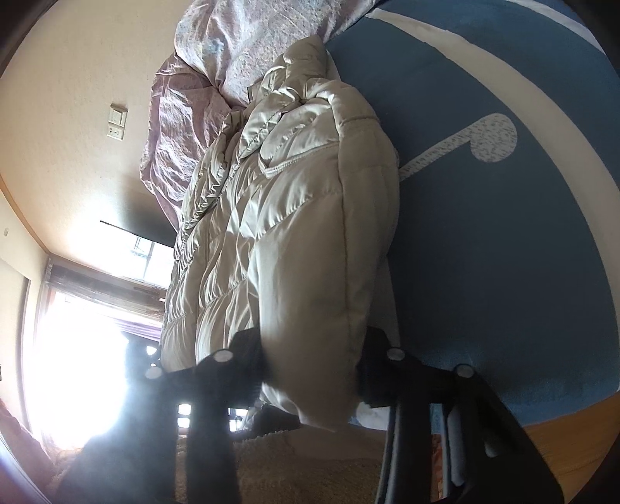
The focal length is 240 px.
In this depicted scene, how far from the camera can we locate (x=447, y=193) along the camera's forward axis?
10.7 centimetres

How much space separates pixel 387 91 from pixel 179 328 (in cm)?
36.2

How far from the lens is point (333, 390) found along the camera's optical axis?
0.085 meters

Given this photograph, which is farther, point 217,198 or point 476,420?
point 217,198

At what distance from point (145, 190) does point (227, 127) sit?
3.300 feet

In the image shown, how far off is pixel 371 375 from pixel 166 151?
0.811 meters

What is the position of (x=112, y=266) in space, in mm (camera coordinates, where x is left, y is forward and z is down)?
(3108, 2815, 224)

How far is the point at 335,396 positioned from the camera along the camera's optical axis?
85 mm

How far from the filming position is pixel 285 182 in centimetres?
13.5

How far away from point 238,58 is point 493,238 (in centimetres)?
53.9

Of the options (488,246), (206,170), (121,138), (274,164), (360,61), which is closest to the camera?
(488,246)

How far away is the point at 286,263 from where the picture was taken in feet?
0.340

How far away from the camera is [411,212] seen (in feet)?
0.407

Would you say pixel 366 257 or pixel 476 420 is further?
pixel 366 257

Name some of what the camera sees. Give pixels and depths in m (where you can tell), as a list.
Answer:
- bright window (78, 349)
- blue cover (504, 252): 0.077 m

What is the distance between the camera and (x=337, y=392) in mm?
85

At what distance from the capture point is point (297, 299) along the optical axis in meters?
0.096

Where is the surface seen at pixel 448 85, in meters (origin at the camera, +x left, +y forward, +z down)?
(-0.097, 0.113, -0.117)
